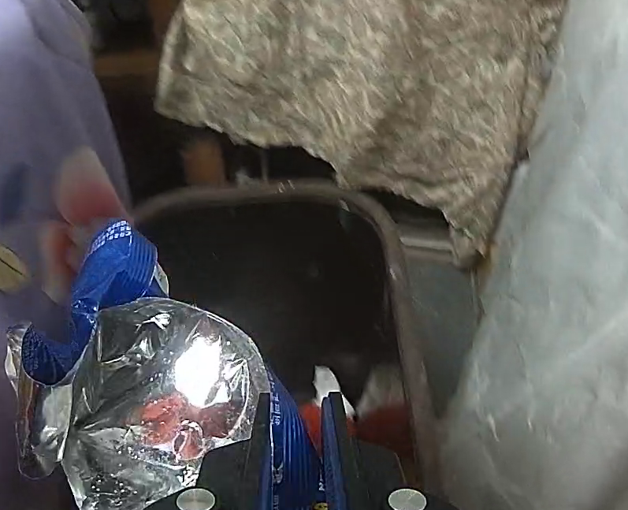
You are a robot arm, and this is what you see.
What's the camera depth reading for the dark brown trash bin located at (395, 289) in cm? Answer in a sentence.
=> The camera sees the dark brown trash bin located at (395, 289) at a depth of 29.4cm.
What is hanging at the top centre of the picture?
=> A patterned piece of cloth
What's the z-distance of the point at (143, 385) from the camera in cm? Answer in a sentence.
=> Measured from the camera, the point at (143, 385) is 12.8cm away.
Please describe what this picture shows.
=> A gripper holds a crumpled blue and silver plastic wrapper above an open, dark bin, with a patterned cloth hanging behind it and pale sheeting on the right.
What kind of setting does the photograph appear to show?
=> It shows a cluttered, dimly lit indoor space.
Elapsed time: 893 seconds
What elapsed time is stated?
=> 893 seconds
